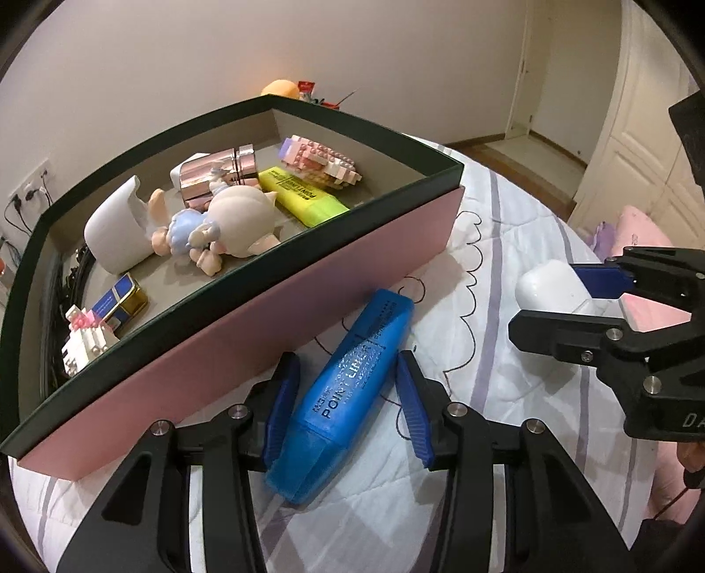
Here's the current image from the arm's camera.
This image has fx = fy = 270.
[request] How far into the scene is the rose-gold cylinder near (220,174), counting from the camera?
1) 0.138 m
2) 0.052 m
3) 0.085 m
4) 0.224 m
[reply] 1
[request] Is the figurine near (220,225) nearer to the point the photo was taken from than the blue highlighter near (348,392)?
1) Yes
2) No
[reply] 2
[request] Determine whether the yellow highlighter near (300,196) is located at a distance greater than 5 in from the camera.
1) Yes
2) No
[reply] 1
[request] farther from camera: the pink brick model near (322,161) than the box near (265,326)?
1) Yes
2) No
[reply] 1
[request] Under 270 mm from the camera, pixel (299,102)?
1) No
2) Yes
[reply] 2
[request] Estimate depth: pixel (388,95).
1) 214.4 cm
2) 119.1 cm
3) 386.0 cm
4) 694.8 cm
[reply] 2
